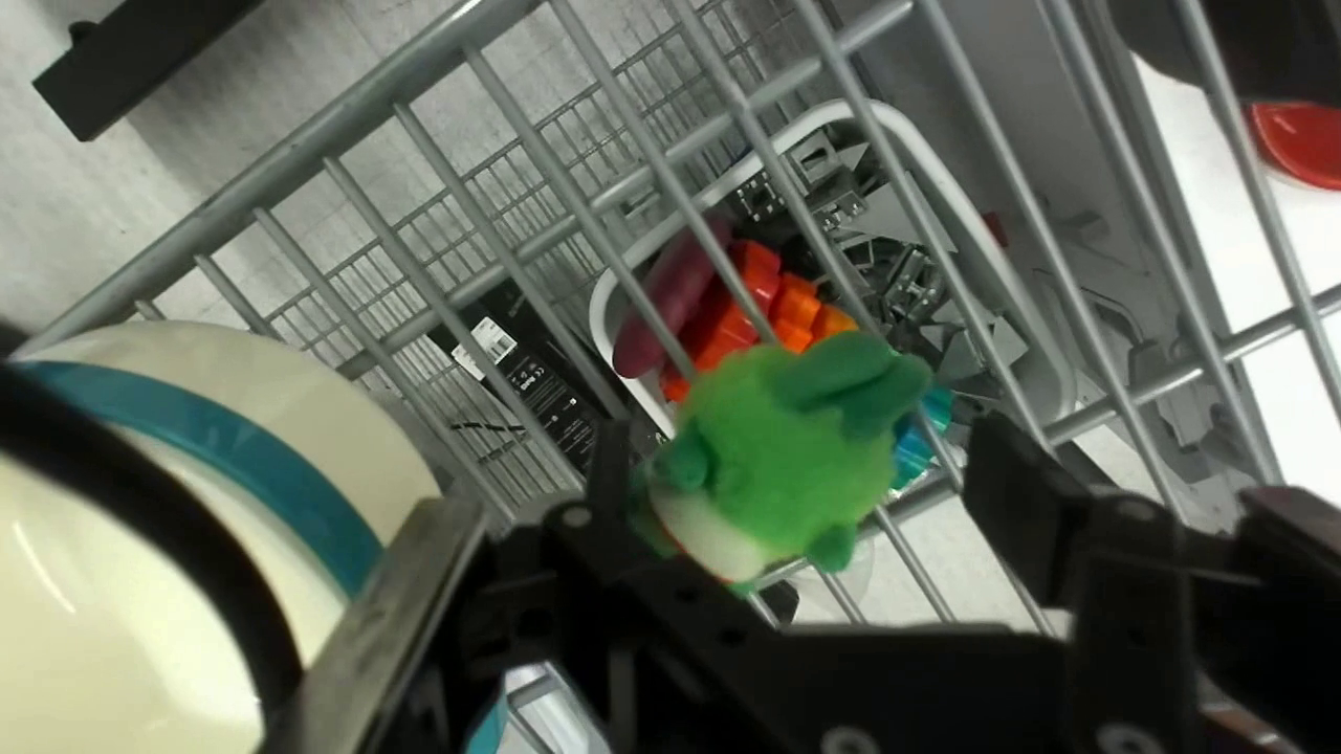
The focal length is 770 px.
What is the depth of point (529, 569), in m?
0.115
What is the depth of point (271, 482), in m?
0.135
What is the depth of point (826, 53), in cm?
16.5
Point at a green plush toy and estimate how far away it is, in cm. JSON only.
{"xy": [761, 488], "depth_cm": 15.7}
